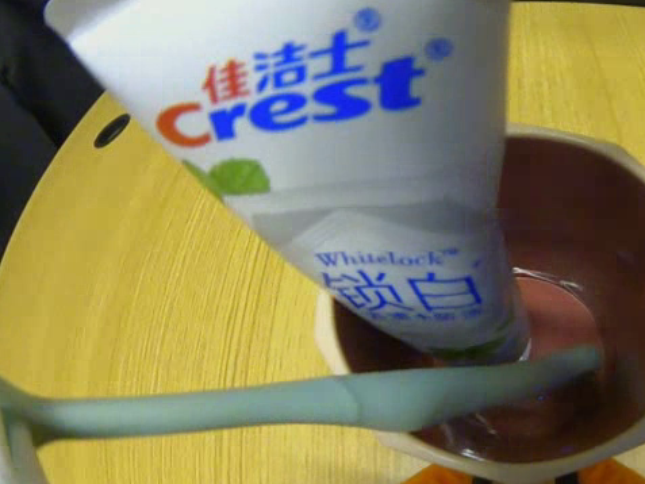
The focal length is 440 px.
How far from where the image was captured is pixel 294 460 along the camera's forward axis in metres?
0.197

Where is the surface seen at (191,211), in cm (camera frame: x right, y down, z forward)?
(-9.5, -2.4, 29.5)

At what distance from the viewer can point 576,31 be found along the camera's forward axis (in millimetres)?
252

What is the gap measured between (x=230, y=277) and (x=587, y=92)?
25.5cm

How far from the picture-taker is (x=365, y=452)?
0.604 feet

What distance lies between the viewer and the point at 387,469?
0.177 metres

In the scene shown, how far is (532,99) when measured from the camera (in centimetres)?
23.5

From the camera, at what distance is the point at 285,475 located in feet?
0.640

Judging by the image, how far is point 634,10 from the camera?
0.809 feet

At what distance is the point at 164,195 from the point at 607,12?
382 millimetres

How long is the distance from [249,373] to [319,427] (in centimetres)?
5.1

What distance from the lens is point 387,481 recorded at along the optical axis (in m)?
0.174

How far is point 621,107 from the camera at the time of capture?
20.8 cm

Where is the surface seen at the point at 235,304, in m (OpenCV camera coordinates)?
(-0.052, 0.038, 0.246)

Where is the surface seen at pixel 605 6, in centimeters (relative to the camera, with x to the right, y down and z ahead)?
(20.4, -23.9, 25.9)
